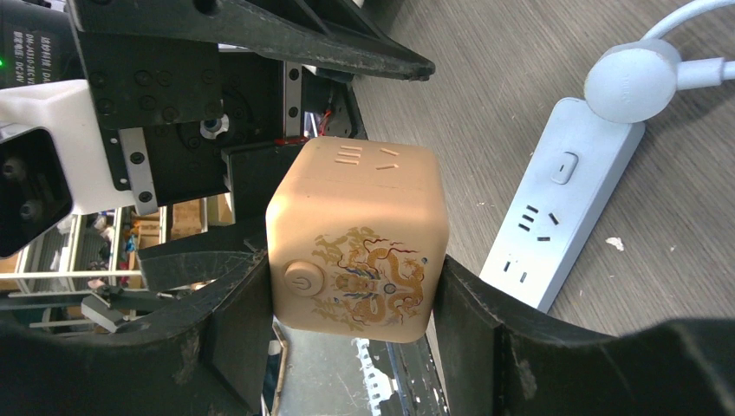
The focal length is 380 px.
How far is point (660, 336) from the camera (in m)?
0.036
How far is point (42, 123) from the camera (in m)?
0.147
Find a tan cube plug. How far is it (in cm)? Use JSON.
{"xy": [358, 223], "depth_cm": 10.8}
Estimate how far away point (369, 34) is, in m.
0.152
